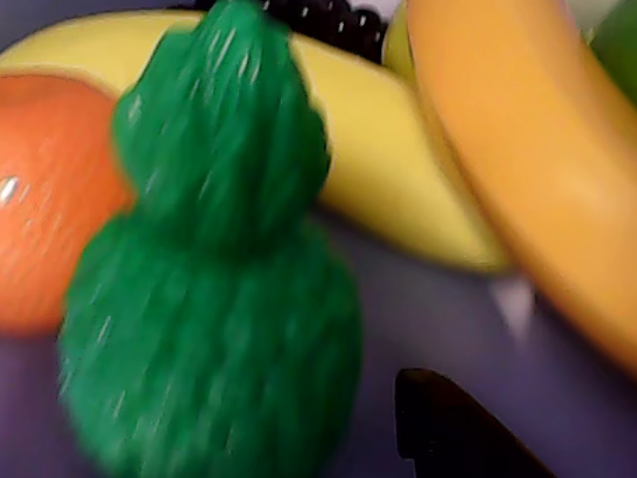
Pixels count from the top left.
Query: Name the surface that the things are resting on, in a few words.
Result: A plain bluish-purple surface
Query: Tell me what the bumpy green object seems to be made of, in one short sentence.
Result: It seems to be made of shiny molded plastic.
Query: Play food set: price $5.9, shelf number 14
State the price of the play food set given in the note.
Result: $5.9
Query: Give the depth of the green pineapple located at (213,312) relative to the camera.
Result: Relative to the camera, the green pineapple located at (213,312) sits at a depth of 11.2 cm.
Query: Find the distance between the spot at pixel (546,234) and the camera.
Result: In camera coordinates, the spot at pixel (546,234) has a depth of 15.7 cm.
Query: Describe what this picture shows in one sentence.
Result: A blurry close-up shows several toy-like fruits and vegetables, including a bumpy green one in front, a round orange one and long curved yellow ones, with a dark gripper tip near the bottom.
